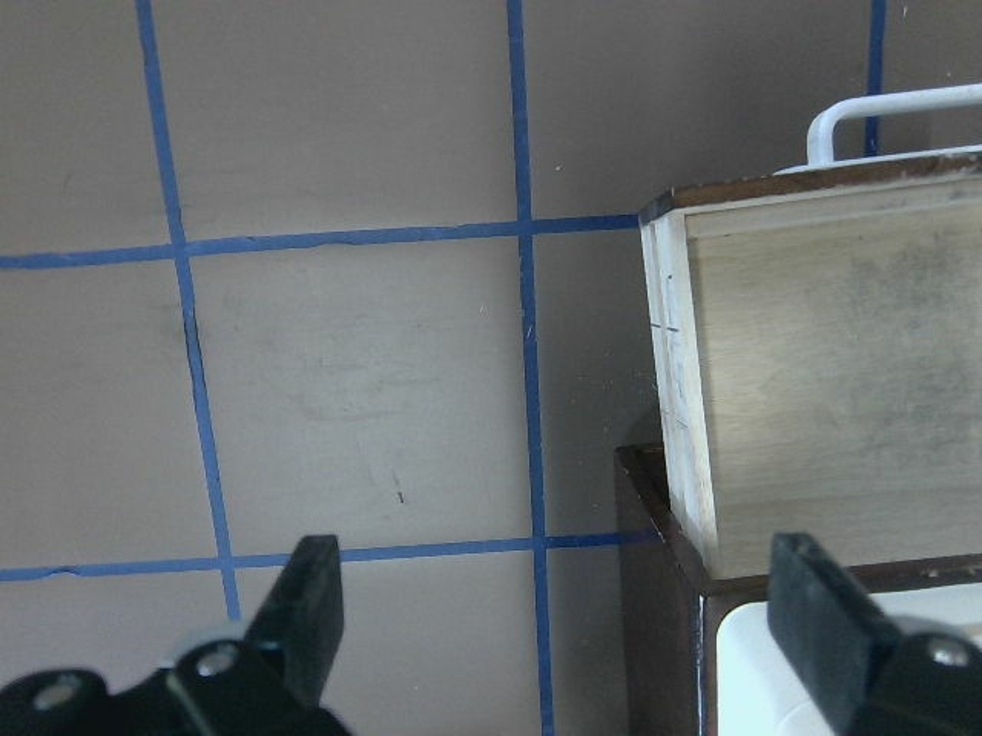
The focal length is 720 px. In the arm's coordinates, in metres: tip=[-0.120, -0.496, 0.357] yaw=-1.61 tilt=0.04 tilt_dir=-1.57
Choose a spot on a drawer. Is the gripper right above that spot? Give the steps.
Drawer: at (829, 385)
Spot straight below the gripper: (513, 318)
Offset right in the image ≈ 0.173 m
Offset up in the image ≈ -0.025 m
Image right, in the arm's axes = (cos(yaw), sin(yaw)) = (cos(-1.61), sin(-1.61)) = (-0.039, -0.999)
Image up, in the arm's axes = (-sin(yaw), cos(yaw)) = (0.999, -0.039)
Move = offset right × image right + offset up × image up = 0.173 × (-0.039, -0.999) + (-0.025) × (0.999, -0.039) = (-0.032, -0.172) m
Target = tip + move = (-0.120, -0.496) + (-0.032, -0.172) = (-0.152, -0.668) m
Distance to move = √((-0.032)² + (-0.172)²) = 0.175 m
Lined up (within 0.02 m)? 0.175 ≥ 0.02, so no
